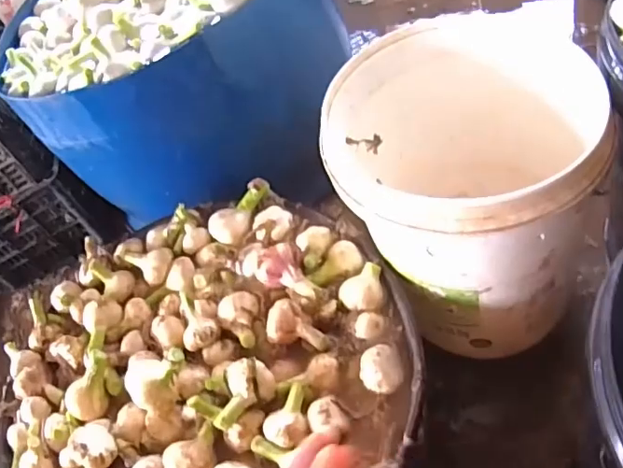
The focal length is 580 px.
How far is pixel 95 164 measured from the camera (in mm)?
909

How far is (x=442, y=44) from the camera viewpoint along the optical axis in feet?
2.259

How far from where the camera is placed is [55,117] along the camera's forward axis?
0.802 meters

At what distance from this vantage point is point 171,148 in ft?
3.106

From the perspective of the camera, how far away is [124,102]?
796mm

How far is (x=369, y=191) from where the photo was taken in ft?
1.872

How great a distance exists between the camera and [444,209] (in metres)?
0.522
